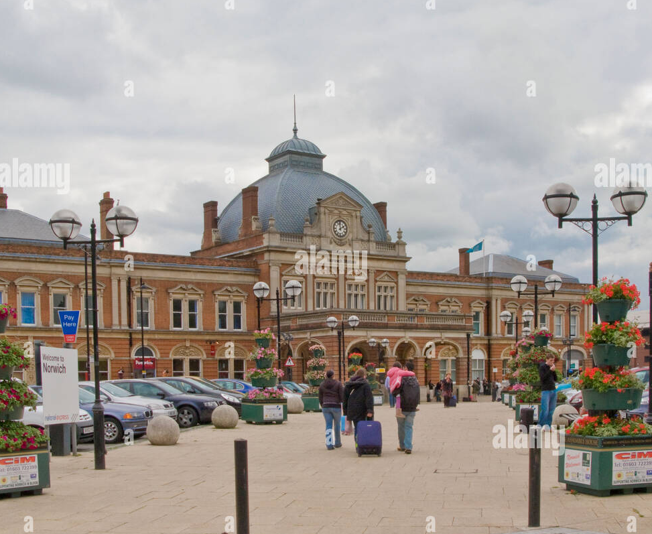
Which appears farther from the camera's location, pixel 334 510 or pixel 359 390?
pixel 359 390

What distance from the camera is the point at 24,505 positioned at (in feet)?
35.7

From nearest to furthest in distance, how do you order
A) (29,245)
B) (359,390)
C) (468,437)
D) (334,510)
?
(334,510) < (359,390) < (468,437) < (29,245)

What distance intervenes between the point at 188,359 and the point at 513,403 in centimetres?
3434

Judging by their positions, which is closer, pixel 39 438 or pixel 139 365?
pixel 39 438

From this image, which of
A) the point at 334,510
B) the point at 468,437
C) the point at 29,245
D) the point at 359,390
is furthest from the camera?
the point at 29,245

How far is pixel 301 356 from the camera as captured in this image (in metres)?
58.6

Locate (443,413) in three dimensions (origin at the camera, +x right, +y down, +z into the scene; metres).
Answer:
(4.66, 5.80, 33.08)

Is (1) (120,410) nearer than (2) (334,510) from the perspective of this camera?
No

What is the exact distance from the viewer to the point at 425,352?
61345 millimetres

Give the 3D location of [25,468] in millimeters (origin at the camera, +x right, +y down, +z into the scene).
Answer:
(-4164, 2783, 11533)

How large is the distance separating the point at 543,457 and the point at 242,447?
900 centimetres

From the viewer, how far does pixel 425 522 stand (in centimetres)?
924

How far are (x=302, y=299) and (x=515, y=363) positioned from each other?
37703mm

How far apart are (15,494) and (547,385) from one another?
11.5 meters

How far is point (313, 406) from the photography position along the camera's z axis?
112ft

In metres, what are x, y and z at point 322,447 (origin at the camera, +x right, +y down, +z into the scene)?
(-0.07, 3.94, 18.13)

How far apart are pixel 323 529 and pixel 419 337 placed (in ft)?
170

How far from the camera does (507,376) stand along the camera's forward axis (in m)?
36.2

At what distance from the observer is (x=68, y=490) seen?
12140mm

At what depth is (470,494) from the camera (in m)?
11.3

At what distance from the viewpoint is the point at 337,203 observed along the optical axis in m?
65.6

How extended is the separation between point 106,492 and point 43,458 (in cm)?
101
